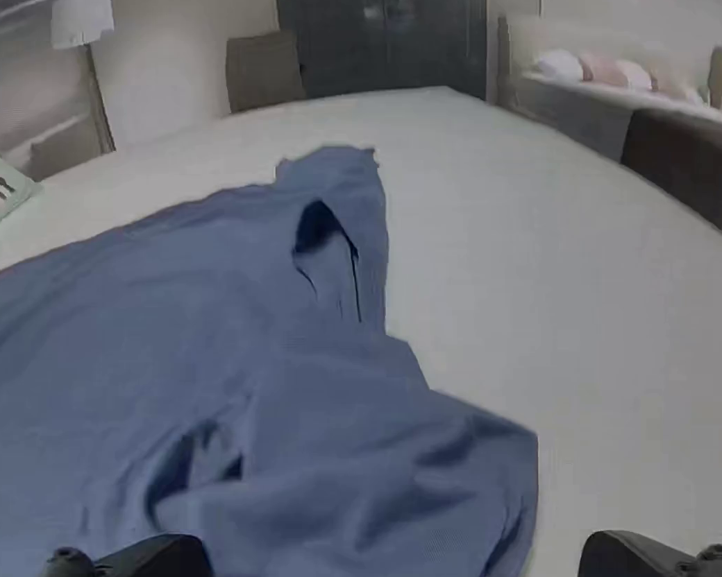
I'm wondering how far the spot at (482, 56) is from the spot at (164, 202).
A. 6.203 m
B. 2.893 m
B. 2.893 m
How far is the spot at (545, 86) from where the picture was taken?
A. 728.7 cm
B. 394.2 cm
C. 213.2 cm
C. 213.2 cm
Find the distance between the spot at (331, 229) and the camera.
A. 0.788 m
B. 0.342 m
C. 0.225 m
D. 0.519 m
B. 0.342 m
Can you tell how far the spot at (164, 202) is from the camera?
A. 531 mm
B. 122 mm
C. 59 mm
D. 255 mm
A. 531 mm
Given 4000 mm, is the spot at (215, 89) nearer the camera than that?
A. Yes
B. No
A. Yes
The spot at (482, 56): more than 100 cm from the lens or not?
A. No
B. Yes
B. Yes
